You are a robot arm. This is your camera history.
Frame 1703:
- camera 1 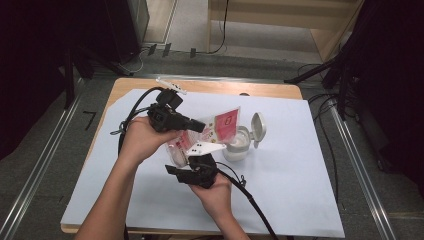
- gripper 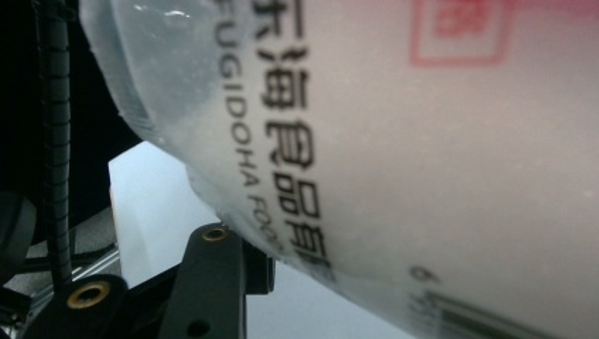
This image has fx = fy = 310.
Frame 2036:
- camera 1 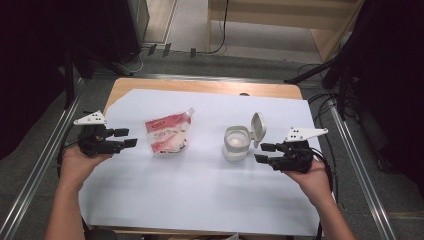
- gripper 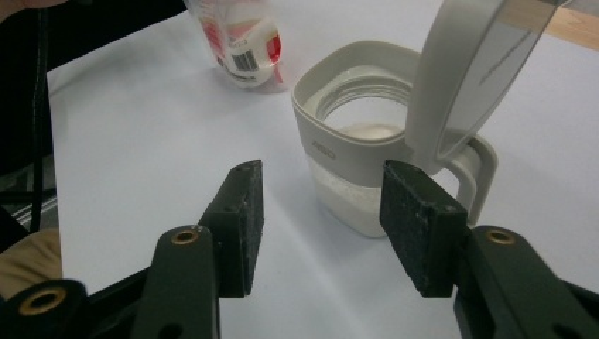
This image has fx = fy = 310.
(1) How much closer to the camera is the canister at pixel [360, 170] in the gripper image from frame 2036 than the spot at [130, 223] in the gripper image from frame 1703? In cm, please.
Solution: 12.1 centimeters
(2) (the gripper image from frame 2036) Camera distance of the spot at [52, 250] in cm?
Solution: 31.5 centimeters
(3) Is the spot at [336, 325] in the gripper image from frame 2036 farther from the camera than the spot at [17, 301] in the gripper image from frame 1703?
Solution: Nope
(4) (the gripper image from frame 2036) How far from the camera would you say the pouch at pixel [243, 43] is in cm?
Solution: 29.3 centimeters
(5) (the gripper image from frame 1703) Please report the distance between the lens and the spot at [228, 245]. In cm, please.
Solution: 8.4 centimeters
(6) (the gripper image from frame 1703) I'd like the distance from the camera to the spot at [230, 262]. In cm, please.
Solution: 7.7 centimeters
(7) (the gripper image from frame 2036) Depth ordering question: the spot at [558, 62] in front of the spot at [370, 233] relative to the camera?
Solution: Nope
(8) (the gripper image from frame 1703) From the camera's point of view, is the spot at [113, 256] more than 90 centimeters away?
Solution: Yep
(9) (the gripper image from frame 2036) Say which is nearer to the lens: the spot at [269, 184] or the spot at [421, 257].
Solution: The spot at [421, 257]
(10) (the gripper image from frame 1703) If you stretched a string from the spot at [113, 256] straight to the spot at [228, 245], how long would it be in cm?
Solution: 132.4 centimeters
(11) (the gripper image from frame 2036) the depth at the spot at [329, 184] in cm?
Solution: 19.8 centimeters
